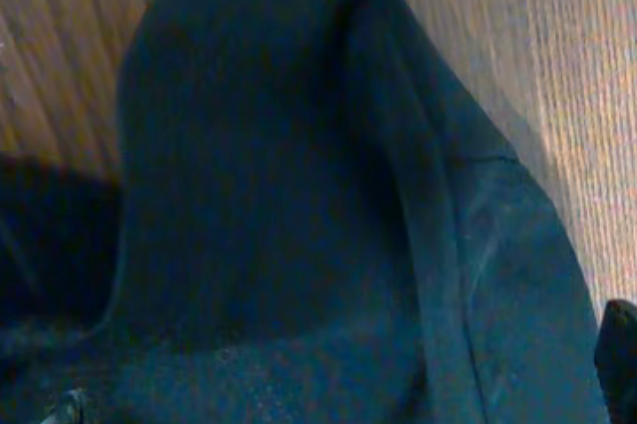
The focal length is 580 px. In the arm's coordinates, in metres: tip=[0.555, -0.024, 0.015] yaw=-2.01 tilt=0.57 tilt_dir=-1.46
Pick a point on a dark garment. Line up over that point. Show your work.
Dark garment: at (323, 295)
Where the gripper would land: (303, 287)
Gap right in the picture ≈ 0.004 m
Gap up in the picture ≈ -0.003 m
Picture right, in the arm's axes = (cos(yaw), sin(yaw)) = (cos(-2.01), sin(-2.01)) = (-0.425, -0.905)
Picture up, in the arm's axes = (-sin(yaw), cos(yaw)) = (0.905, -0.425)
Move = gap right × picture right + gap up × picture up = 0.004 × (-0.425, -0.905) + (-0.003) × (0.905, -0.425) = (-0.004, -0.002) m
Target = tip + move = (0.555, -0.024) + (-0.004, -0.002) = (0.551, -0.026) m
Distance to move = √((-0.004)² + (-0.002)²) = 0.004 m
Lined up to begin with (within 0.02 m)? 0.004 < 0.02, so yes
